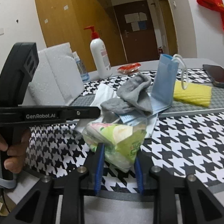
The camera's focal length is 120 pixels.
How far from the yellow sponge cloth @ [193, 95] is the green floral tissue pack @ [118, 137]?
about 164 millimetres

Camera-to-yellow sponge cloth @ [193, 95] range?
about 178 millimetres

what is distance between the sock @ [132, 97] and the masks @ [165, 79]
about 60 millimetres

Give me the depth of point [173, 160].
about 115 millimetres

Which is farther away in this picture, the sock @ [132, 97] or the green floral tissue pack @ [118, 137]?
the sock

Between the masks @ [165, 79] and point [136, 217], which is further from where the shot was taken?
the masks @ [165, 79]

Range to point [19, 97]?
about 128 millimetres

